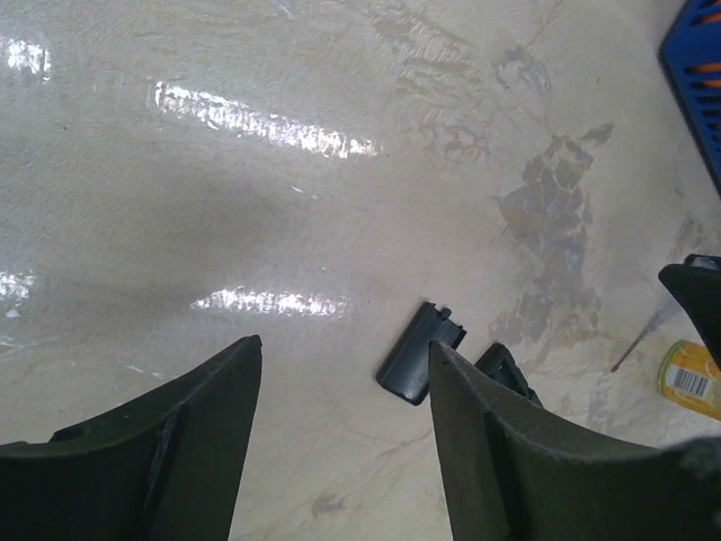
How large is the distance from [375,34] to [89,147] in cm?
13.2

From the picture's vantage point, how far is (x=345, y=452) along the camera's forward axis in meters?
0.258

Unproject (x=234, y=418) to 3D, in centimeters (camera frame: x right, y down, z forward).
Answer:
(-3.5, 3.8, 11.6)

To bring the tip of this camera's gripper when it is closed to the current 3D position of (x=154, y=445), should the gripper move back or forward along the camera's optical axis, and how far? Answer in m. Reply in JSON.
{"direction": "back", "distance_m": 0.076}

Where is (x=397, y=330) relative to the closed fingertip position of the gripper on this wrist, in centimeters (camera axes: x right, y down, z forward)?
(2.5, 0.8, 10.6)

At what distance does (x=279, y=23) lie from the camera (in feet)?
0.599

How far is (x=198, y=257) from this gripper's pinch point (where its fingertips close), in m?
0.083

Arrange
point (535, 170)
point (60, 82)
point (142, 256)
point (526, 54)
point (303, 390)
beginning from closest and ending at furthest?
point (60, 82) < point (142, 256) < point (303, 390) < point (526, 54) < point (535, 170)

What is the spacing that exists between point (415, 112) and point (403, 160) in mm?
25

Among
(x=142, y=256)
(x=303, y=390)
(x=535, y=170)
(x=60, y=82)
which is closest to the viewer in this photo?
(x=60, y=82)

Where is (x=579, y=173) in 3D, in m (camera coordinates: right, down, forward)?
(0.147, -0.070, 0.302)

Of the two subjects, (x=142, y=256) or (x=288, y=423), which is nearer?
(x=142, y=256)

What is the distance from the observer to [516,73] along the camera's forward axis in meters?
0.253

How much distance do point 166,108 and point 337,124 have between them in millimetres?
74

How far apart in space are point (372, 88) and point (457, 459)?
0.565 ft

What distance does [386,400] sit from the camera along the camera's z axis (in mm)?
265

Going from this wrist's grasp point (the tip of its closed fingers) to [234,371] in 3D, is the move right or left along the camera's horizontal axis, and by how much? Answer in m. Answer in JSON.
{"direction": "left", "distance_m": 0.027}

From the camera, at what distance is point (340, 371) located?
242mm

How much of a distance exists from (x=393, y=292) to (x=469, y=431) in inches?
6.16

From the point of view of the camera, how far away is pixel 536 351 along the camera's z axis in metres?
0.328

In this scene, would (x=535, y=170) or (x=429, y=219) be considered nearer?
(x=429, y=219)

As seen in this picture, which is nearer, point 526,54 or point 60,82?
point 60,82

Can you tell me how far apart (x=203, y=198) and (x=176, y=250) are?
2.5 cm

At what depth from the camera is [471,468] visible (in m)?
0.090

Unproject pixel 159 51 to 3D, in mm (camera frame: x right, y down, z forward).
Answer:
(-79, -84, 164)

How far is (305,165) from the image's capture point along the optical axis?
20.3cm

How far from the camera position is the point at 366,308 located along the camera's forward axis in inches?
9.47
